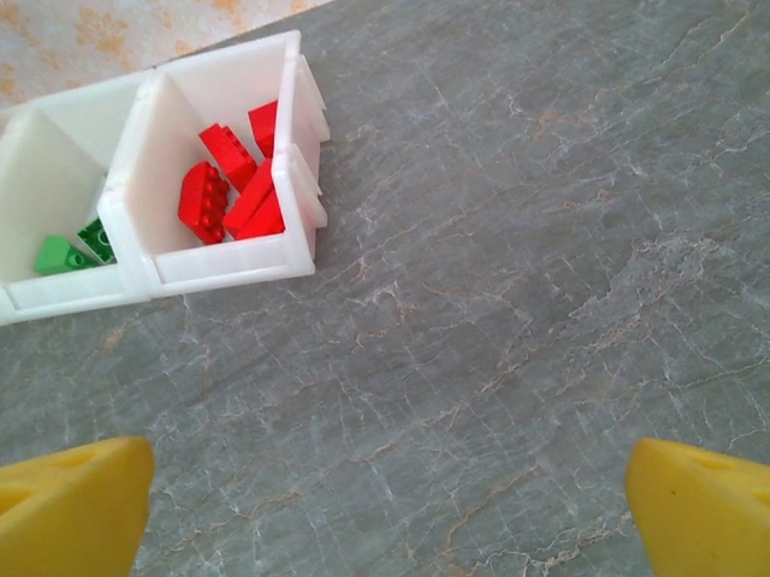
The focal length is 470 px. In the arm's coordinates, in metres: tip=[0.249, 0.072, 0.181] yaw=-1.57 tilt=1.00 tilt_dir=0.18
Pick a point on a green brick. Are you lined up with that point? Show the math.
Green brick: at (57, 257)
Going straight down, the gripper lands at: (482, 517)
Gap right in the image ≈ -0.294 m
Gap up in the image ≈ 0.178 m
Image right, in the arm's axes = (cos(yaw), sin(yaw)) = (cos(-1.57), sin(-1.57)) = (0.001, -1.000)
Image up, in the arm's axes = (-sin(yaw), cos(yaw)) = (1.000, 0.001)
Move = gap right * image right + gap up * image up = -0.294 * (0.001, -1.000) + 0.178 * (1.000, 0.001) = (0.178, 0.294) m
Target = tip + move = (0.249, 0.072) + (0.178, 0.294) = (0.427, 0.366) m
Length of the move = sqrt(0.178^2 + 0.294^2) = 0.344 m
Lined up (within 0.02 m)? 0.344 >= 0.02, so no
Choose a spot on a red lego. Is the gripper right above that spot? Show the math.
Red lego: at (205, 189)
Going straight down, the gripper lands at: (482, 517)
Gap right in the image ≈ -0.177 m
Gap up in the image ≈ 0.220 m
Image right, in the arm's axes = (cos(yaw), sin(yaw)) = (cos(-1.57), sin(-1.57)) = (0.001, -1.000)
Image up, in the arm's axes = (-sin(yaw), cos(yaw)) = (1.000, 0.001)
Move = gap right * image right + gap up * image up = -0.177 * (0.001, -1.000) + 0.220 * (1.000, 0.001) = (0.220, 0.177) m
Target = tip + move = (0.249, 0.072) + (0.220, 0.177) = (0.469, 0.249) m
Length of the move = sqrt(0.220^2 + 0.177^2) = 0.282 m
Lined up (within 0.02 m)? 0.282 >= 0.02, so no
